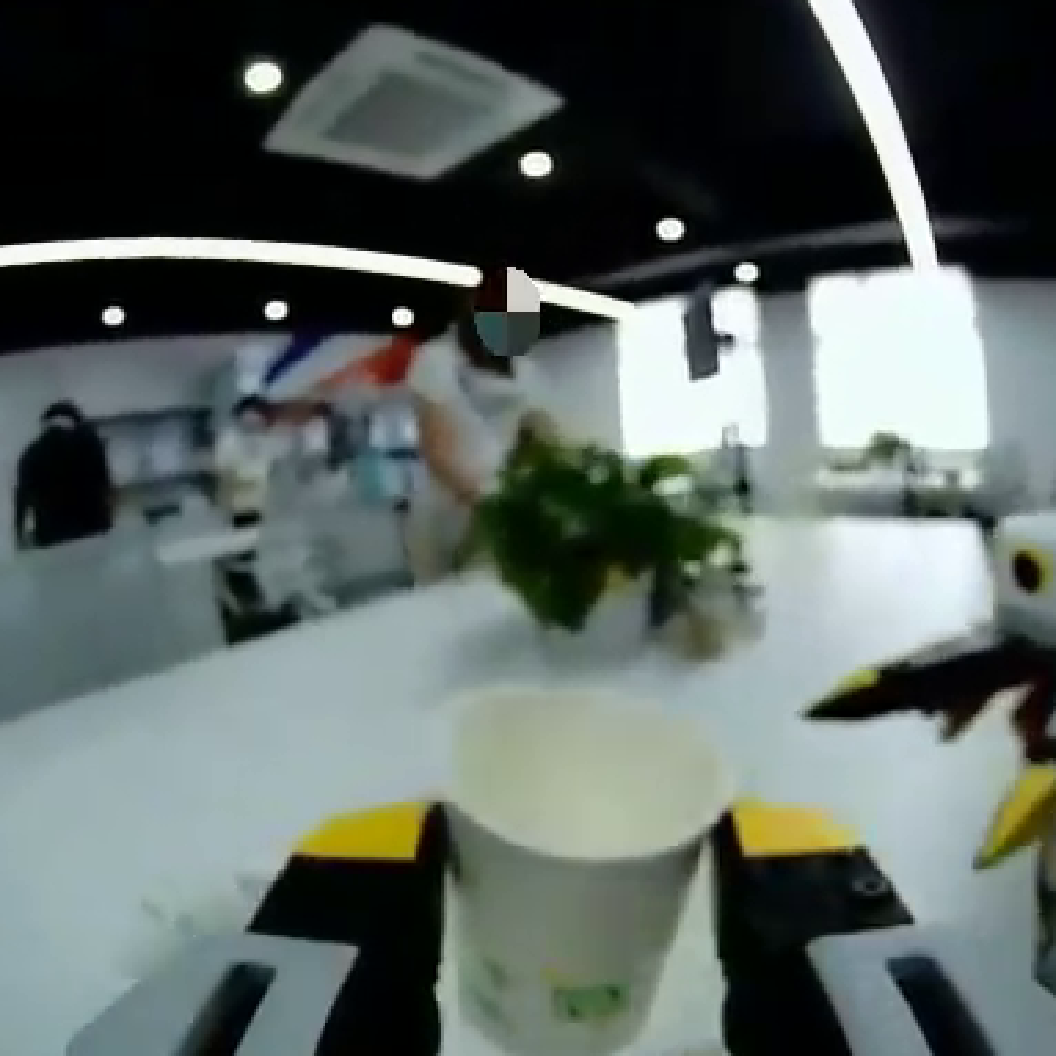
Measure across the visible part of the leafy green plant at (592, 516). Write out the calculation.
Actual size ≈ 29.2 cm
Edge pixels: (495, 563), (687, 471)
Size in pixels = √((687 − 495)² + (563 − 471)²) = 213 px
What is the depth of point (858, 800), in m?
0.42
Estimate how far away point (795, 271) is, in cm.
479.9
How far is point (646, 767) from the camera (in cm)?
10.7
